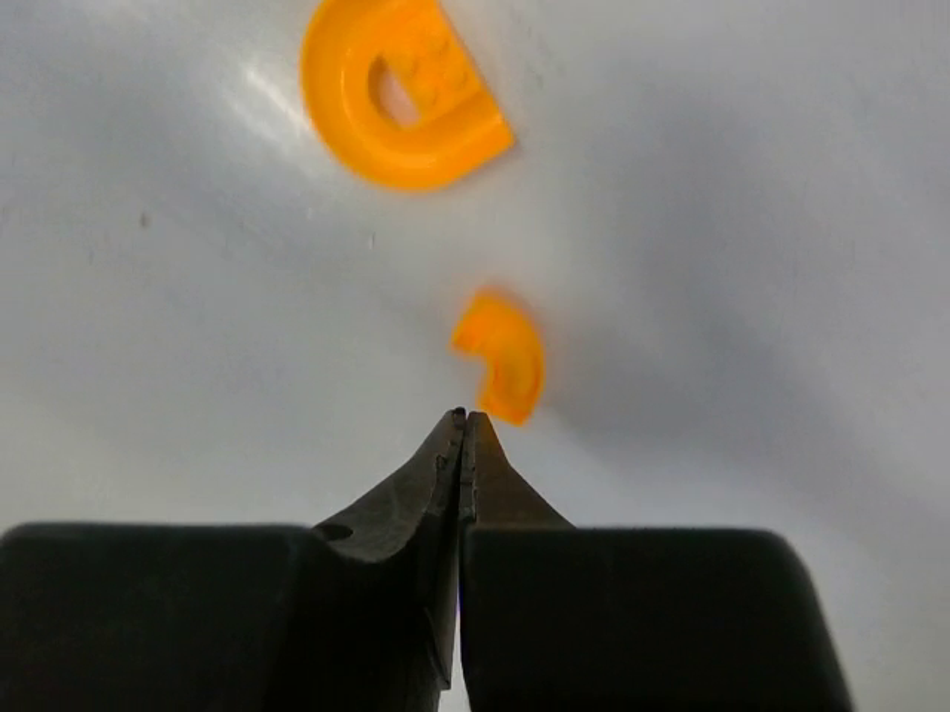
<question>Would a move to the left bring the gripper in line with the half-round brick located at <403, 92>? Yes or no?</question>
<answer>yes</answer>
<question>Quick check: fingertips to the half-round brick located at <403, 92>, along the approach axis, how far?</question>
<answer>about 5.1 cm</answer>
